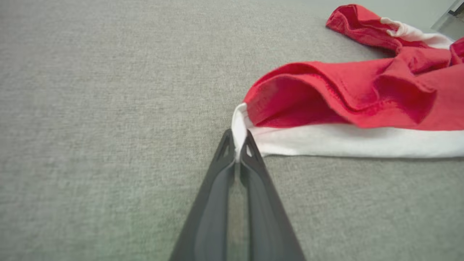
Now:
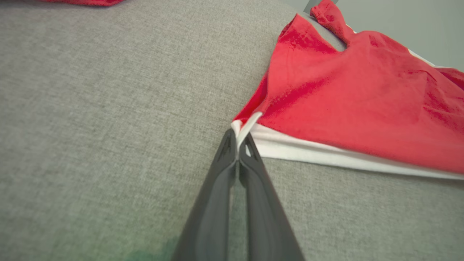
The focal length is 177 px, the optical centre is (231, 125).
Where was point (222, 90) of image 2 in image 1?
[38, 108]
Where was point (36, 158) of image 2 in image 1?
out of view
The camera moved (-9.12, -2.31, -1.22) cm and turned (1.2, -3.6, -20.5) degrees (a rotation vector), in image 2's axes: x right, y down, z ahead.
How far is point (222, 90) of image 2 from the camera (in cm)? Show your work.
Same point in image 1: (38, 108)
Lens distortion: too large to triangulate
Depth ≈ 11.7 cm
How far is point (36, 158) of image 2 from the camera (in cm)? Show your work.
Same point in image 1: out of view, so can't triangulate
Depth ≈ 7.1 cm
